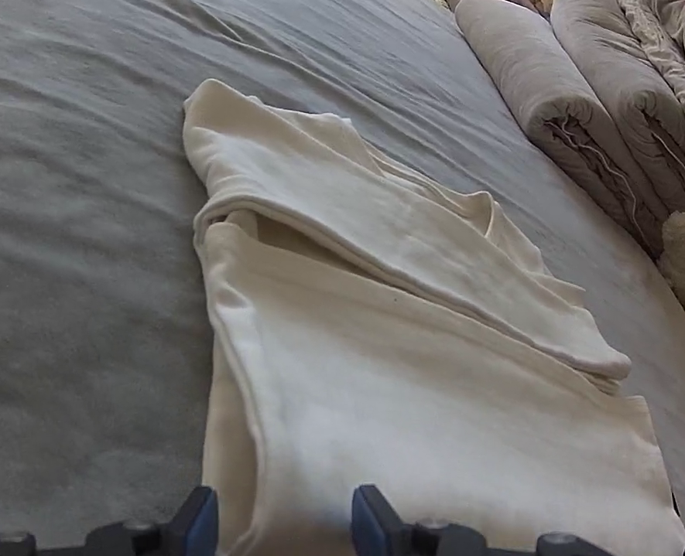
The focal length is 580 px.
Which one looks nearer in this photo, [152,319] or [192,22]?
[152,319]

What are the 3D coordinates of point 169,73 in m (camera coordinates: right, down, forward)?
(-0.104, -0.131, 0.336)

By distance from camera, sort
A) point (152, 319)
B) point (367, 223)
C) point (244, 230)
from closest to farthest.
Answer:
point (152, 319) → point (244, 230) → point (367, 223)

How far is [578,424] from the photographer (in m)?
0.330

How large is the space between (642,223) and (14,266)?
3.326 feet

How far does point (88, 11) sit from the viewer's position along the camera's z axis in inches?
13.23

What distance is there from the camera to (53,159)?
0.737 feet

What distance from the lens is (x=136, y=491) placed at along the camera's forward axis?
157mm

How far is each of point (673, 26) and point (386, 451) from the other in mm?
1075

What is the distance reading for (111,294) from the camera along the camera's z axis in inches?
7.85

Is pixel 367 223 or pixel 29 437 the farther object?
pixel 367 223

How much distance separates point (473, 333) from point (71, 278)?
0.673ft

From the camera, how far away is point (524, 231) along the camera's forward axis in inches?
21.66

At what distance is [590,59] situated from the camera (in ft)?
3.060

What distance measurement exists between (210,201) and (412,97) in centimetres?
42.4

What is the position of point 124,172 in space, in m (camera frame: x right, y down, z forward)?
(-0.098, -0.051, 0.250)

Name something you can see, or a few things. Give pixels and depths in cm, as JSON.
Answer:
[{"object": "cream shirt", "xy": [404, 359], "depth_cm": 25.4}]

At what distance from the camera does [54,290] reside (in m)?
0.183
